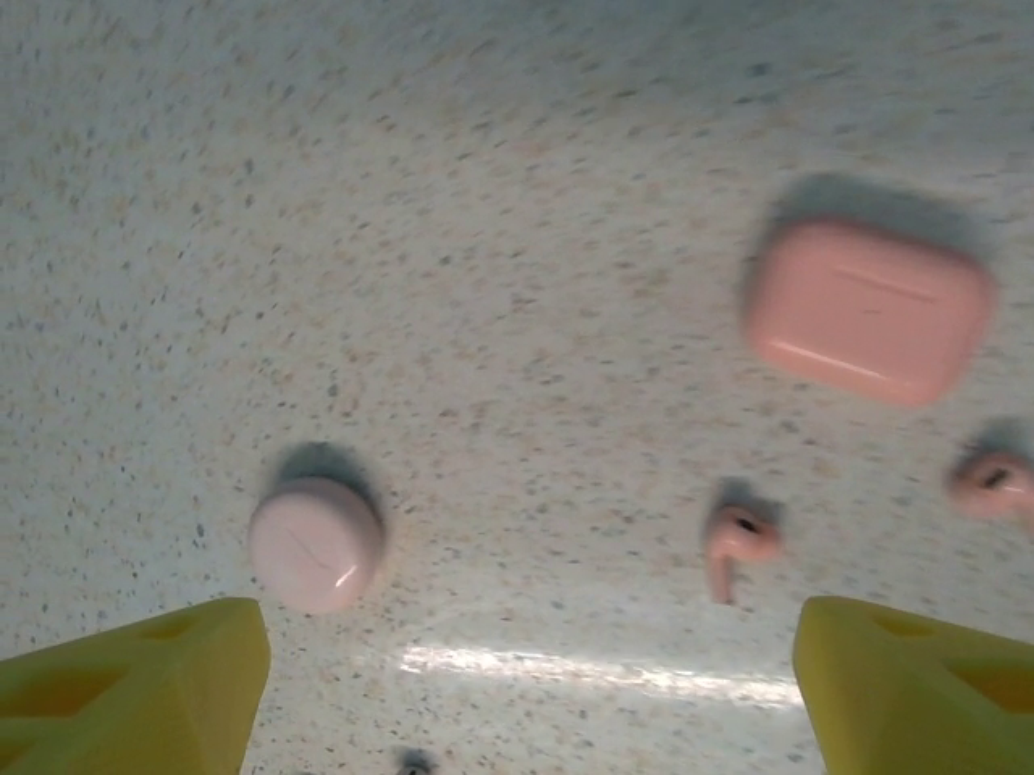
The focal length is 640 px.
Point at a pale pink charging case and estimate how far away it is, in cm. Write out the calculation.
Position in the image: (860, 307)
Edge pixels: (758, 277), (978, 343)
Span in pixels = √((978 − 758)² + (343 − 277)²) = 230 px
Real span ≈ 5.8 cm
Distance from the camera = focal length × real span ÷ span in pixels = 640 × 5.8 ÷ 230 = 16.1 cm
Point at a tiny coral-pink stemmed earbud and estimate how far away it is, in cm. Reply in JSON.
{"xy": [737, 533], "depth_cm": 19.0}
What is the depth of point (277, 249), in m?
0.225
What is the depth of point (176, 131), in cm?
22.6
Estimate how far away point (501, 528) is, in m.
0.221
